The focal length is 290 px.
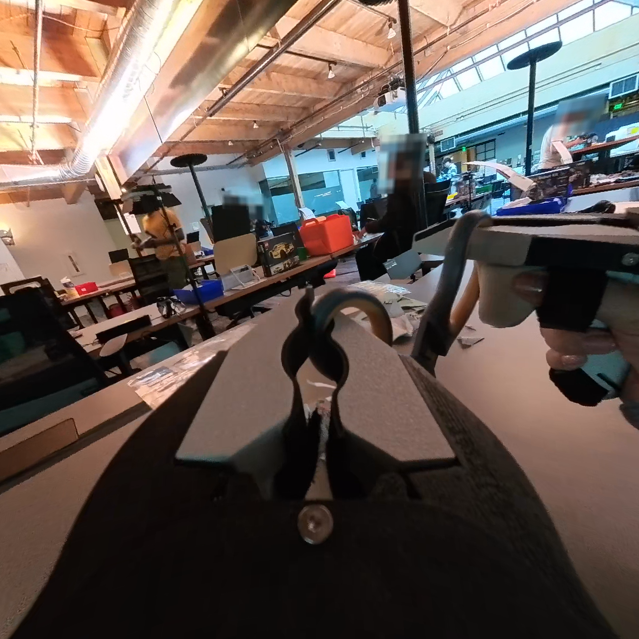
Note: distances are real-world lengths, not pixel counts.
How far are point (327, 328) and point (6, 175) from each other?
291.08 inches

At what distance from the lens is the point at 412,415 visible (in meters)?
0.07

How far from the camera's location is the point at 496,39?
471.6cm

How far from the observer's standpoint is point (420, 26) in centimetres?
480.6

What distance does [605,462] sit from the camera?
212mm

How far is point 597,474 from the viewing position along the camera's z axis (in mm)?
205

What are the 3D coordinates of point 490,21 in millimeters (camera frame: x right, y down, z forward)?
(2654, -4605, 4628)

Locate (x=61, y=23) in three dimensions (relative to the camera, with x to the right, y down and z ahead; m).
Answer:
(-2.797, -3.178, 3.209)

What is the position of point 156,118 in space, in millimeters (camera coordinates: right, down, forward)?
(-2230, -2711, 4001)

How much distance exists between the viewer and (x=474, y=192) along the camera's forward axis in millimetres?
4813

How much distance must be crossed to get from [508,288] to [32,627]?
0.20 meters

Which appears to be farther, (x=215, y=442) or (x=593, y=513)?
(x=593, y=513)

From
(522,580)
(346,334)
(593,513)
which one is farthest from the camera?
(593,513)

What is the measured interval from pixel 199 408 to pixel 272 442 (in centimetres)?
2.3

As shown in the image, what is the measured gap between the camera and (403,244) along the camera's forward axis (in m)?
2.58

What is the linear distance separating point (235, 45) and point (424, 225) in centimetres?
286.6

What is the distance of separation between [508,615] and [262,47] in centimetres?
582.8

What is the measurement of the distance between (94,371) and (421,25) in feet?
21.74

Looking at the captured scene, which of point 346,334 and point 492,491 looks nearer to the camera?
point 492,491

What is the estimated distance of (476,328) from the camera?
0.44m

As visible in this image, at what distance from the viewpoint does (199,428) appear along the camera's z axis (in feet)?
0.23

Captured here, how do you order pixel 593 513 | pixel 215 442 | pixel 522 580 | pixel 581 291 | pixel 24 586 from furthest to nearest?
pixel 24 586 > pixel 593 513 > pixel 581 291 > pixel 215 442 > pixel 522 580

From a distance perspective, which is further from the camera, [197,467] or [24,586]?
[24,586]
